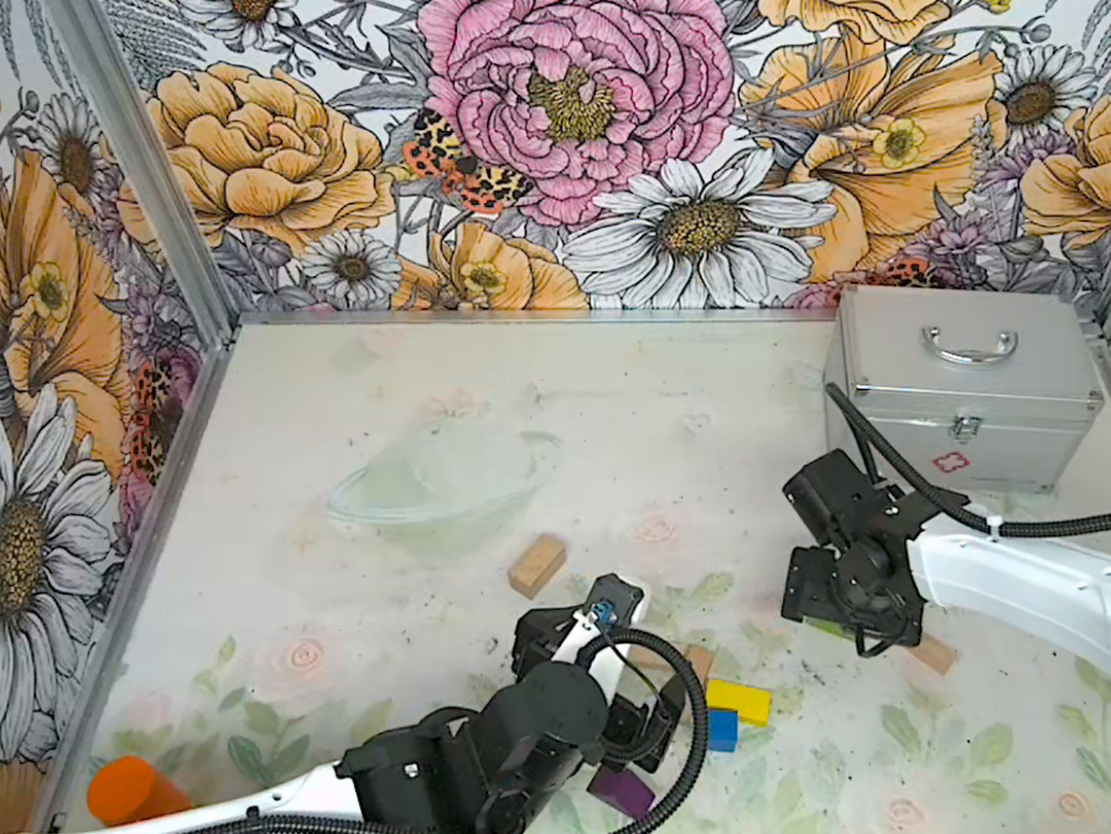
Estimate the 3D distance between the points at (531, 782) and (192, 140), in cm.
84.3
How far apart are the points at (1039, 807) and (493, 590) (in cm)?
55.6
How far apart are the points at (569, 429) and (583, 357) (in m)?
0.123
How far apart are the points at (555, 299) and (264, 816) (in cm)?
83.6
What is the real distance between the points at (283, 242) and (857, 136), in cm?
71.5
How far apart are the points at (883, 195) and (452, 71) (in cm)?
52.1
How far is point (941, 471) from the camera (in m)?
1.047
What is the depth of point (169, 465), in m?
1.149
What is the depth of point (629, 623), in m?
0.657
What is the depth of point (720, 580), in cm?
99.2
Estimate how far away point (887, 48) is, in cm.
99.4
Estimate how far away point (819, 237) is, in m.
1.181
